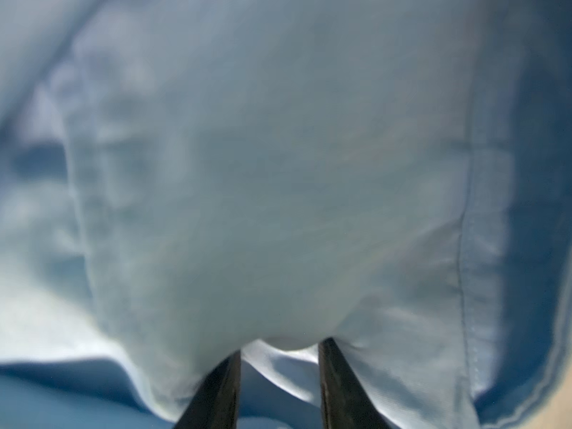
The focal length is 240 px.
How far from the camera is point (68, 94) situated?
6.4cm

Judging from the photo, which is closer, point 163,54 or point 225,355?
point 163,54

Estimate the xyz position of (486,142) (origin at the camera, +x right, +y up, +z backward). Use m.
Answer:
(0.060, 0.020, -0.074)

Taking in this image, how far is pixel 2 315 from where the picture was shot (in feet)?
0.268

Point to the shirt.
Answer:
[260, 186]

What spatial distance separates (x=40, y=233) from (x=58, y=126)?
0.110ft

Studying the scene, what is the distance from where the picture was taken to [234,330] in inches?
3.56

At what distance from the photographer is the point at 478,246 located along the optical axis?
0.289 feet

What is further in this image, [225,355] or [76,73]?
[225,355]

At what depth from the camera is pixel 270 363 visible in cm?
9.4

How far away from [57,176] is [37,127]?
1.3 cm

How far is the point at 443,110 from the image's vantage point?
0.072m

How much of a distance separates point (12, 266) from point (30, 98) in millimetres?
52

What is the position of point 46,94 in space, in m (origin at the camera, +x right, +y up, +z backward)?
(-0.066, 0.031, -0.064)

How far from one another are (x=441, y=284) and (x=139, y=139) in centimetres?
11.3

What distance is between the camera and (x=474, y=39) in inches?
2.53
